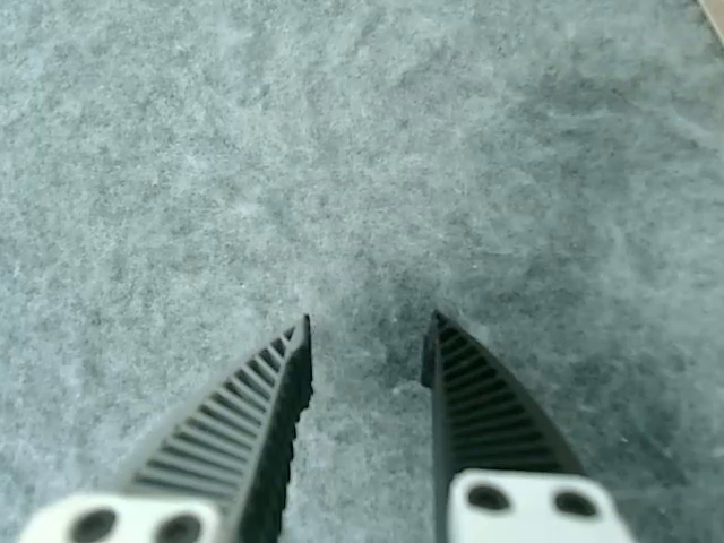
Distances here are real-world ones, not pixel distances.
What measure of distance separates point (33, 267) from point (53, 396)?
46mm

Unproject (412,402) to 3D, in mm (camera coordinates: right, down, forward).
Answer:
(14, 35, 140)

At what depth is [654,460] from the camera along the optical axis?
125 mm

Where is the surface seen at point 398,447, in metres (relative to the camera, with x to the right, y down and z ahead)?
(0.011, 0.047, 0.139)

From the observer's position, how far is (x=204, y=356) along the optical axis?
0.516ft

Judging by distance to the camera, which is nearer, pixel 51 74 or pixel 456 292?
pixel 456 292

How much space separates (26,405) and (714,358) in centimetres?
20.3

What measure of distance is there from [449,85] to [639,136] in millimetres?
55

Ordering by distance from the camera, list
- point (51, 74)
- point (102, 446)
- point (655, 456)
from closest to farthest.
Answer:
1. point (655, 456)
2. point (102, 446)
3. point (51, 74)

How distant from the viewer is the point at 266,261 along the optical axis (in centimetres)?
15.8

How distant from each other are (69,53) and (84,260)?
81 millimetres

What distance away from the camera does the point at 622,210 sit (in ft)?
0.450

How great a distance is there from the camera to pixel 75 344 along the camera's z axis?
169 mm

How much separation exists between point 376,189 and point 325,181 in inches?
0.65

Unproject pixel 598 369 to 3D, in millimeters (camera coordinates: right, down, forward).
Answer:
(61, 24, 132)

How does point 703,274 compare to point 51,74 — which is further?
point 51,74

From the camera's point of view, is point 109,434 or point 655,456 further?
point 109,434

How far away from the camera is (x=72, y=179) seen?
180 mm

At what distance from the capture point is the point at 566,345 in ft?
0.441

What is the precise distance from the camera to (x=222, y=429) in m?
0.085

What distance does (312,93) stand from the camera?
0.165 m

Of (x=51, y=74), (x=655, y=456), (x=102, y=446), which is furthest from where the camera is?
(x=51, y=74)

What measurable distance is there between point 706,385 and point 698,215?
0.043 m
